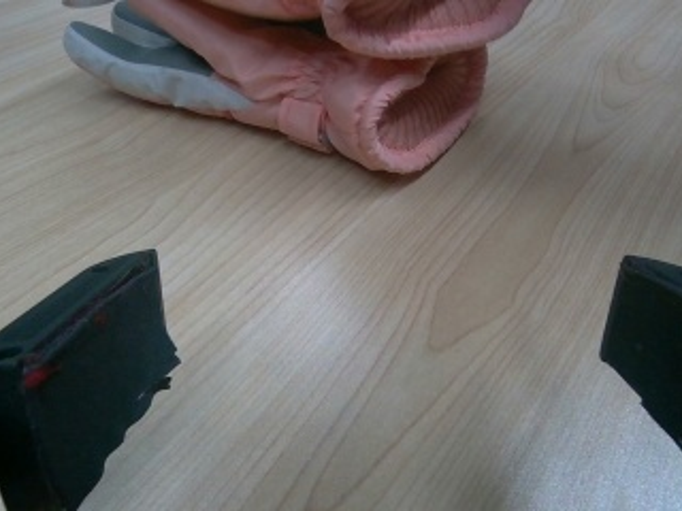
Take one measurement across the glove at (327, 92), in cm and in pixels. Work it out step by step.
True size ≈ 21.4 cm
Opposite edges: (67, 51), (471, 115)
Size in the image = √((471 - 67)² + (115 - 51)²) = 409 px
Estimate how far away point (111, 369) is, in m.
0.072
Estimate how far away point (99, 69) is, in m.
0.241
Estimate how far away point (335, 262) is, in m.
0.169
